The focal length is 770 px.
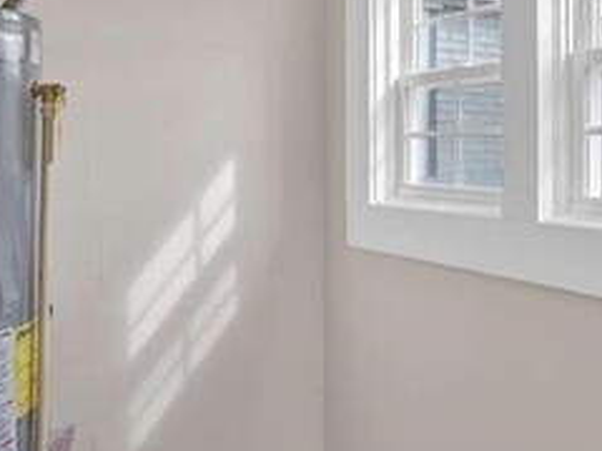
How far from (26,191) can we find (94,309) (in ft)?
3.79

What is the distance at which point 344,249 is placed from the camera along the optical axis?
112 inches

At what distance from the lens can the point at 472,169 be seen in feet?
7.79

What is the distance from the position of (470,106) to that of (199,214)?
3.34ft

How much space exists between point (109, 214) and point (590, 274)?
1.56 metres

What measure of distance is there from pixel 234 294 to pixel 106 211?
1.82 ft

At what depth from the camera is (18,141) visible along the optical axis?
1.48 meters

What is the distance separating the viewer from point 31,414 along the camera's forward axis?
1570mm

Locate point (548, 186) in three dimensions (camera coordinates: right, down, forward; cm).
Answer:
(63, -10, 192)

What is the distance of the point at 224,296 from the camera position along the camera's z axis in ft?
9.27

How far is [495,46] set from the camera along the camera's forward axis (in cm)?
231

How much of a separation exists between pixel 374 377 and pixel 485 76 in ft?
3.62

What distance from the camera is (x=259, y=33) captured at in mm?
2794

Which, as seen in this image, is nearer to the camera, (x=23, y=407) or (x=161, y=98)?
(x=23, y=407)

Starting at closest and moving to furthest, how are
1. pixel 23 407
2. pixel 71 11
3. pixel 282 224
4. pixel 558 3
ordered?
pixel 23 407
pixel 558 3
pixel 71 11
pixel 282 224

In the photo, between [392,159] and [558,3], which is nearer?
[558,3]

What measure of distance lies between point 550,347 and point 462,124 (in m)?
0.79

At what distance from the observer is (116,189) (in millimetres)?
2604

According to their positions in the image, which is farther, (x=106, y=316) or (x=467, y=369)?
(x=106, y=316)

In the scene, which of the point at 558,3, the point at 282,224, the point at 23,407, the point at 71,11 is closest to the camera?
the point at 23,407

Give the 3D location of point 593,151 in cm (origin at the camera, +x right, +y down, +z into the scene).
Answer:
(74, -19, 188)

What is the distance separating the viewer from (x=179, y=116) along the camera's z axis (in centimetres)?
268

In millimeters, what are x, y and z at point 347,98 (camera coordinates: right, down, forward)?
(175, -463, 2762)
